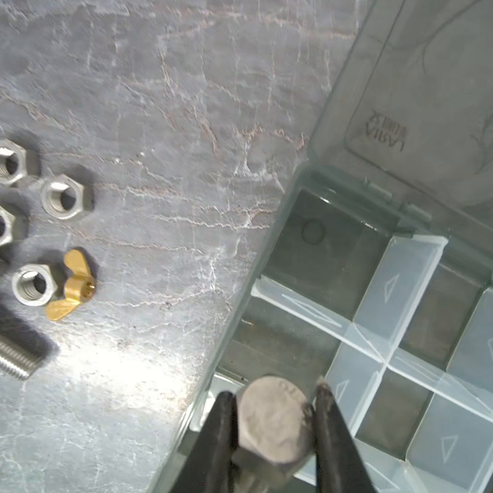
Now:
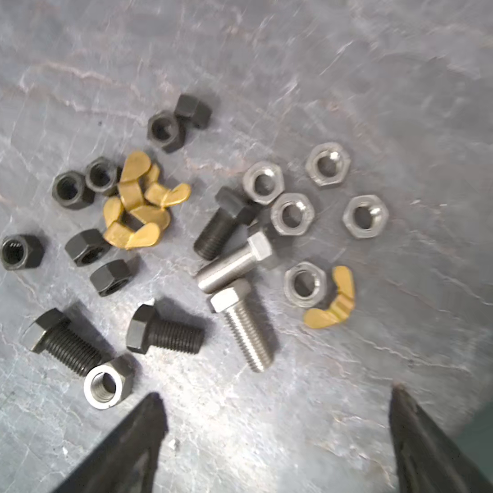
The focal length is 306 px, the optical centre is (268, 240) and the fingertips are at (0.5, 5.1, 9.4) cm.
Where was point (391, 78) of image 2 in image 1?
[45, 45]
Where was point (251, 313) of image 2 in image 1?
[0, 332]
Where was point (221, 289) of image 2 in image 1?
out of view
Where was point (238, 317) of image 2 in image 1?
out of view
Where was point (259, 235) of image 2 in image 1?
out of view
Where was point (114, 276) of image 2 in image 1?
out of view
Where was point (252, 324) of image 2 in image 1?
[2, 341]
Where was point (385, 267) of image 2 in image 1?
[114, 233]
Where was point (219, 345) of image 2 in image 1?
out of view
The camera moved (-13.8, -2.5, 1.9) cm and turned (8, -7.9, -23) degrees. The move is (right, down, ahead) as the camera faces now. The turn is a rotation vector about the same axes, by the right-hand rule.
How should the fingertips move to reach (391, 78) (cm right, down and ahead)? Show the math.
In image 1: (45, 45)
Lens distortion: small
Corrected for the turn = (45, 45) rotated by (-8, 7.9, 23) degrees = (188, 58)
Disparity in x = 188 − 391 = -203 px
Pixels from centre = 188 − 268 = -80 px
Depth = (focal length × move right − pixels from centre × move ahead) ÷ disparity = (306 × (-13.8) − (-80) × 1.9) ÷ (-203) = (-4222.8 − (-152)) ÷ (-203) = -4070.8 ÷ (-203) = 20.1 cm
Right of the camera ≈ 8.1 cm
Down from the camera ≈ -9.8 cm
From the fingertips = (right, down, depth) − fingertips = (8.1, -9.8, 20.1) − (0.5, 5.1, 9.4) = (7.6, -14.9, 10.7) cm
Between the fingers? no
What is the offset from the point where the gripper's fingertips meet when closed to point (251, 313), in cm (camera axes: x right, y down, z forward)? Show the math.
In image 1: (0, 332)
Lens distortion: small
Corrected for the turn = (0, 332) rotated by (-8, 7.9, 23) degrees = (40, 269)
Disparity in x = 40 − 251 = -211 px
Pixels from centre = 40 − 268 = -228 px
Depth = (focal length × move right − pixels from centre × move ahead) ÷ disparity = (306 × (-13.8) − (-228) × 1.9) ÷ (-211) = (-4222.8 − (-433.2)) ÷ (-211) = -3789.6 ÷ (-211) = 18.0 cm
Right of the camera ≈ -1.0 cm
Down from the camera ≈ 4.0 cm
From the fingertips = (right, down, depth) − fingertips = (-1.0, 4.0, 18.0) − (0.5, 5.1, 9.4) = (-1.5, -1.1, 8.6) cm
Between the fingers? no
